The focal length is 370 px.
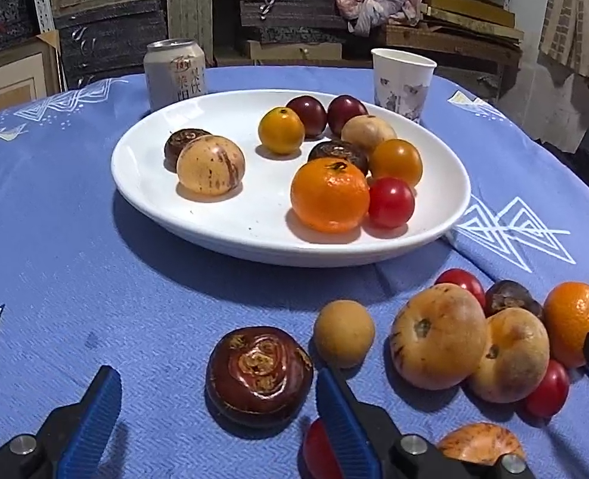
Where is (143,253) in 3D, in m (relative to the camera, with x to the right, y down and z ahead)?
(-0.088, 0.007, 0.202)

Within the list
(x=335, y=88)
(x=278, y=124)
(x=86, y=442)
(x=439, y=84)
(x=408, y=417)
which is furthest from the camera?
(x=439, y=84)

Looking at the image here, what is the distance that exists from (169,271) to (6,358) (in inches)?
4.02

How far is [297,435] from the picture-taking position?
0.422ft

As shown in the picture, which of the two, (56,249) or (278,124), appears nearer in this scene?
(56,249)

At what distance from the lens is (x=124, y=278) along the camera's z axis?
0.19m

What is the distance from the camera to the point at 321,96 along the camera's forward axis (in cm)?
35.5

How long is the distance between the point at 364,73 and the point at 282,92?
0.958ft

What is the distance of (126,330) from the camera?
15.9cm

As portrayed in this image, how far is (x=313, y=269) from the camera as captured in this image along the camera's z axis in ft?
0.66

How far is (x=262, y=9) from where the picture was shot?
1.13m

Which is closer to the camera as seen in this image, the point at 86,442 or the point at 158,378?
the point at 86,442

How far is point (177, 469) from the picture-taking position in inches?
4.37

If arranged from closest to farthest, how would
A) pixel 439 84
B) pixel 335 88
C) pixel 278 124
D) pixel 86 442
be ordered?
pixel 86 442, pixel 278 124, pixel 335 88, pixel 439 84

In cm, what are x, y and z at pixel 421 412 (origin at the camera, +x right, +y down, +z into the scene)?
(5.9, 7.2, 14.1)

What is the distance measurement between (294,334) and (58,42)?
1317 millimetres

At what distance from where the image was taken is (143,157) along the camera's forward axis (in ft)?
0.82

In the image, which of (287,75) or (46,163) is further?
(287,75)

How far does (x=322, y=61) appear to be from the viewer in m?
1.28

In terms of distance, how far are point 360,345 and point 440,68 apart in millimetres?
1485

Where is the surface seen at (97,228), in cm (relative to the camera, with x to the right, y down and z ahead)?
(-12.9, -1.0, 21.8)

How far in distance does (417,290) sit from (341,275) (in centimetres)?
4.4
